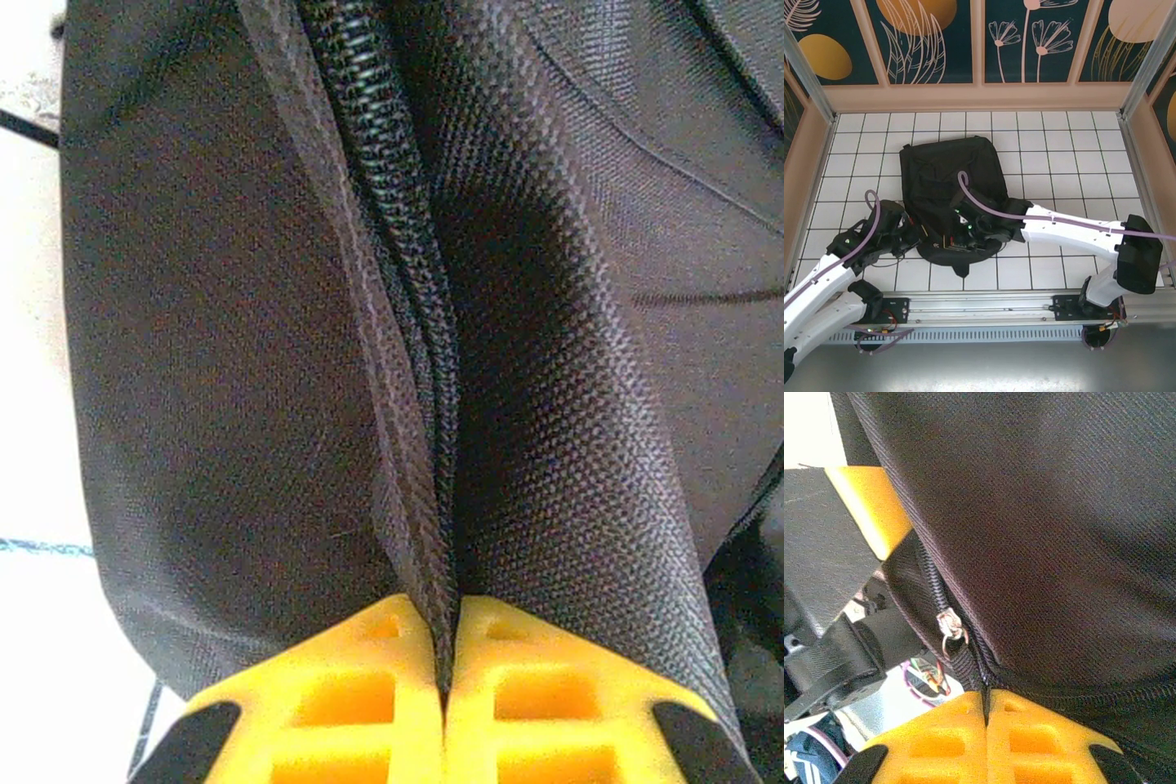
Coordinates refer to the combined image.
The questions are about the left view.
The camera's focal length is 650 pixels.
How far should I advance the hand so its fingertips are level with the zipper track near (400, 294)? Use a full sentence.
The axial distance from the jaws to the zipper track near (400, 294) is 1.9 cm.
